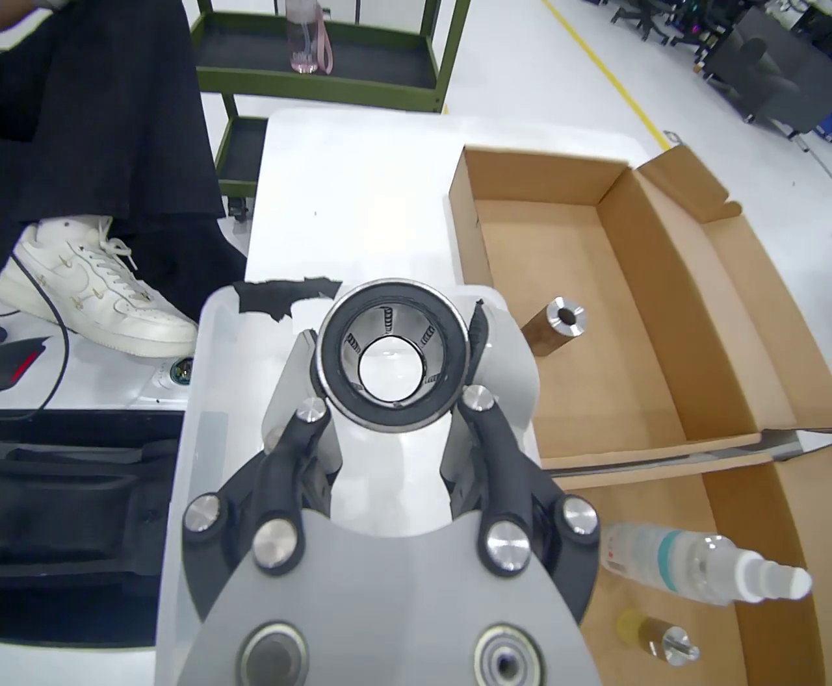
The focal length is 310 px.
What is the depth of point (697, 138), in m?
1.80
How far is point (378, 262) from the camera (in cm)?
33.7
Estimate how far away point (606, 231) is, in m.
0.39
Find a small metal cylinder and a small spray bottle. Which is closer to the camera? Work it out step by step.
Small metal cylinder: at (554, 325), depth ≈ 26.2 cm
Small spray bottle: at (697, 566), depth ≈ 15.5 cm
Compare the depths: 15.5 < 26.2
Answer: small spray bottle
